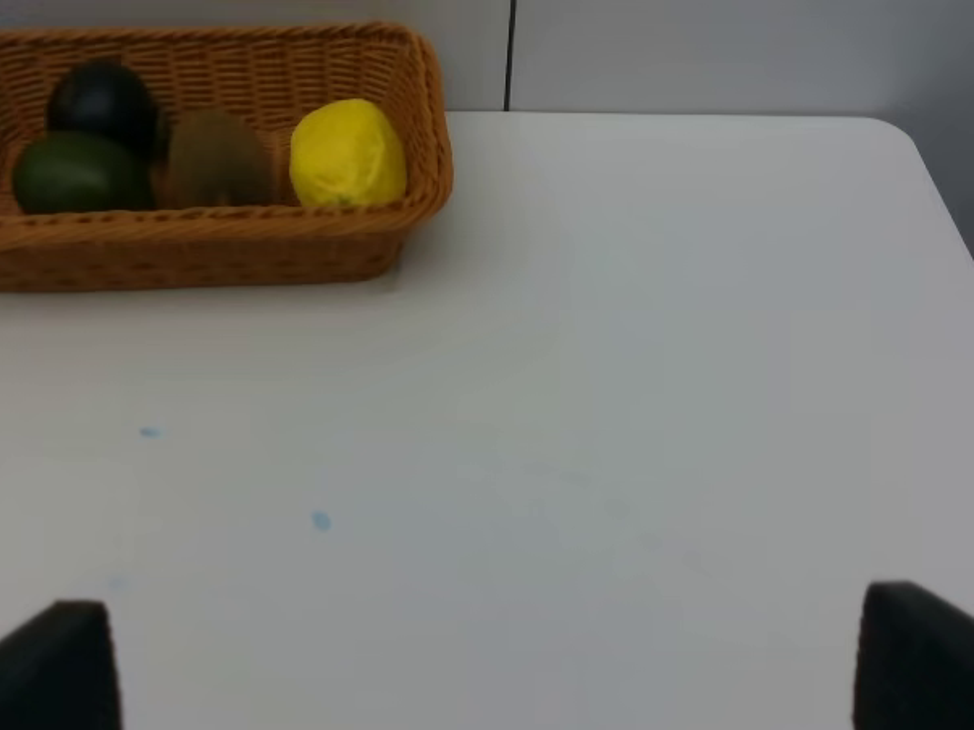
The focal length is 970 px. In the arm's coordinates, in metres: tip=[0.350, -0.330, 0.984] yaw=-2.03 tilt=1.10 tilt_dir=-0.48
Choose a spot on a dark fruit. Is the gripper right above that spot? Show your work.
Dark fruit: at (67, 170)
Going straight down, the gripper lands: below the image
Error right in the image ≈ -0.179 m
Error up in the image ≈ 0.331 m
Image right, in the arm's axes = (cos(yaw), sin(yaw)) = (cos(-2.03), sin(-2.03)) = (-0.443, -0.896)
Image up, in the arm's axes = (-sin(yaw), cos(yaw)) = (0.896, -0.443)
Move = error right × image right + error up × image up = -0.179 × (-0.443, -0.896) + 0.331 × (0.896, -0.443) = (0.376, 0.014) m
Target = tip + move = (0.350, -0.330) + (0.376, 0.014) = (0.726, -0.316) m
Length of the move = √(0.376² + 0.014²) = 0.376 m
Lined up (within 0.02 m)? 0.376 ≥ 0.02, so no
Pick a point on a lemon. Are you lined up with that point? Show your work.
Lemon: at (348, 149)
Going straight down, the gripper lands: below the image
Error right in the image ≈ -0.047 m
Error up in the image ≈ 0.336 m
Image right, in the arm's axes = (cos(yaw), sin(yaw)) = (cos(-2.03), sin(-2.03)) = (-0.443, -0.896)
Image up, in the arm's axes = (-sin(yaw), cos(yaw)) = (0.896, -0.443)
Move = error right × image right + error up × image up = -0.047 × (-0.443, -0.896) + 0.336 × (0.896, -0.443) = (0.322, -0.107) m
Target = tip + move = (0.350, -0.330) + (0.322, -0.107) = (0.672, -0.437) m
Length of the move = √(0.322² + (-0.107)²) = 0.339 m
Lined up (within 0.02 m)? 0.339 ≥ 0.02, so no
